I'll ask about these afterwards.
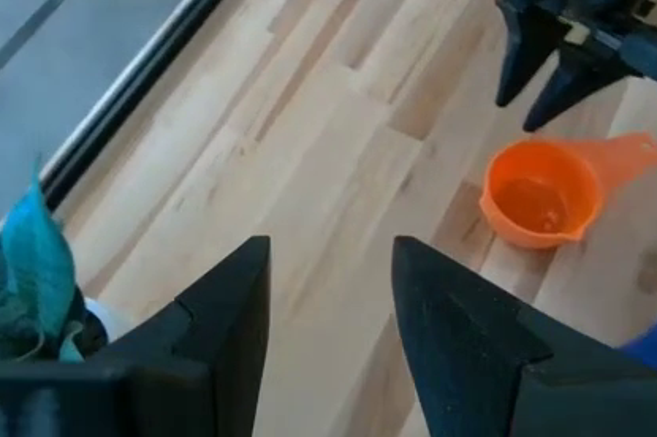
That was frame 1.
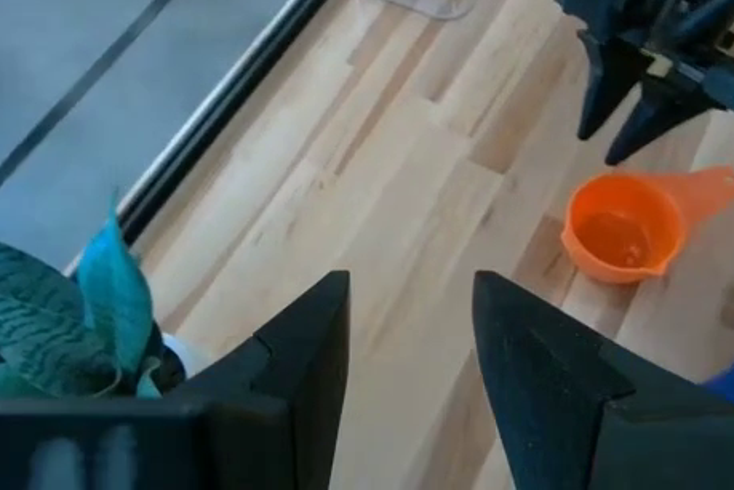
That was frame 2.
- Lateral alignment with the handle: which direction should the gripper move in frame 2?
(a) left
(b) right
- (b)
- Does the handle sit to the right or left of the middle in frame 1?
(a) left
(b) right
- (b)
